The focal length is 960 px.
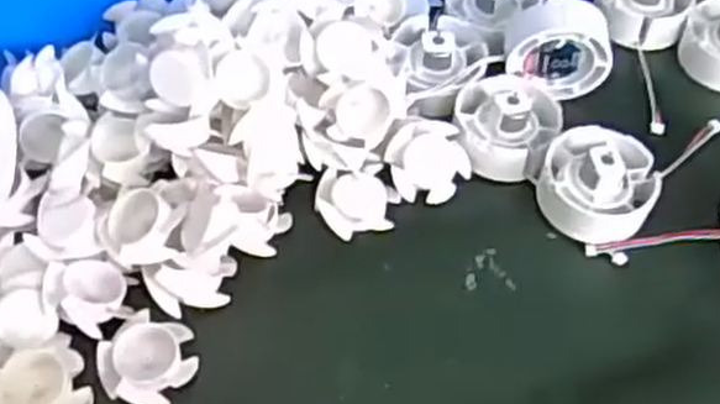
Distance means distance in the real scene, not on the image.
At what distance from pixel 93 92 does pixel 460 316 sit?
0.210 m

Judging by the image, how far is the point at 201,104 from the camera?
0.439 metres

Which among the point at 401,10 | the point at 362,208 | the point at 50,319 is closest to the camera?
the point at 50,319

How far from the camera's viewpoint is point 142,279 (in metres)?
0.433

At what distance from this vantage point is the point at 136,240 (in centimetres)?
42.5

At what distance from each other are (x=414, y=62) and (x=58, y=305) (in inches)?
8.89

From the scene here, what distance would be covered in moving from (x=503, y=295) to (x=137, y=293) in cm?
16.9

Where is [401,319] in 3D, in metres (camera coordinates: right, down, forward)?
(0.019, 0.053, 0.445)

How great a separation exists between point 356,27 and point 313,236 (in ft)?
0.343

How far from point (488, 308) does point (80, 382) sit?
0.607 ft

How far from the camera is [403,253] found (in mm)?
463

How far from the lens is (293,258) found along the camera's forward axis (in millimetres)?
459

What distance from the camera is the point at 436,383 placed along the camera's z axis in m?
0.426

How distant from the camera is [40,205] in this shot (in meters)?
0.445

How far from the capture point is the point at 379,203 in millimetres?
473

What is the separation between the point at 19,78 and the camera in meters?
0.460

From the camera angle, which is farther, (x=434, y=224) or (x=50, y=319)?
(x=434, y=224)

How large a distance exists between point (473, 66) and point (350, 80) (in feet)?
0.274

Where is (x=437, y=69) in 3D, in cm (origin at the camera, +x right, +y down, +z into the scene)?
(4.2, -7.1, 51.6)

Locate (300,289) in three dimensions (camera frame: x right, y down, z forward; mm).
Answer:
(-28, 41, 451)

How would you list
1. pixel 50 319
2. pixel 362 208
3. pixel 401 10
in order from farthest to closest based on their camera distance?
pixel 401 10 → pixel 362 208 → pixel 50 319

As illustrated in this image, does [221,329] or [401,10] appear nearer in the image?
[221,329]
